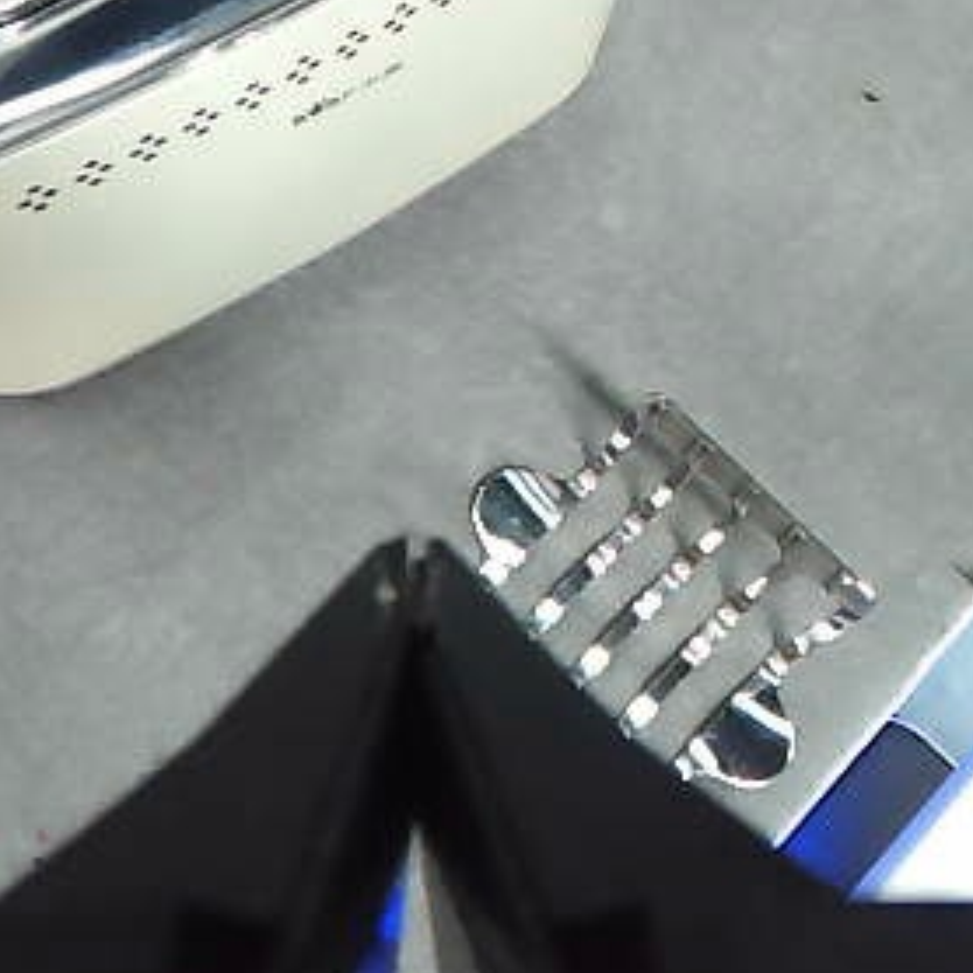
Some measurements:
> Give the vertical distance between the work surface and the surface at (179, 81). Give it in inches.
6.7 in
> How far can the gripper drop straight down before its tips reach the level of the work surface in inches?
13.5 in
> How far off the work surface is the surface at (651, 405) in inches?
0.0 in
